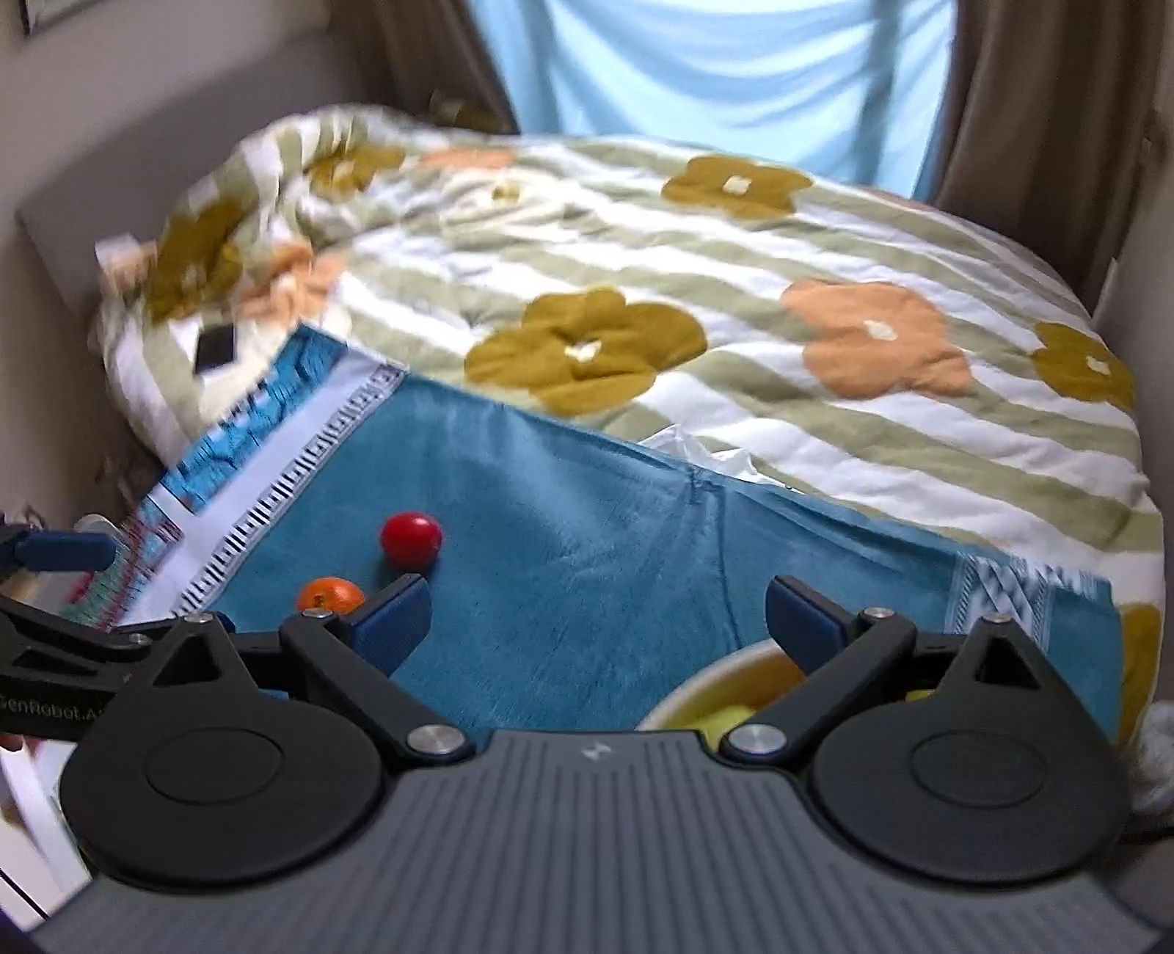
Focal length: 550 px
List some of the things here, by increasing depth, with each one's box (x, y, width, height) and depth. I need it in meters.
- white bowl: [638, 640, 165, 91], 0.209 m
- orange fruit: [296, 577, 69, 38], 0.245 m
- red ball: [380, 511, 62, 62], 0.273 m
- floral striped duvet: [100, 107, 1063, 626], 0.638 m
- light blue curtain: [470, 0, 485, 195], 1.035 m
- brown curtain: [332, 0, 185, 132], 1.304 m

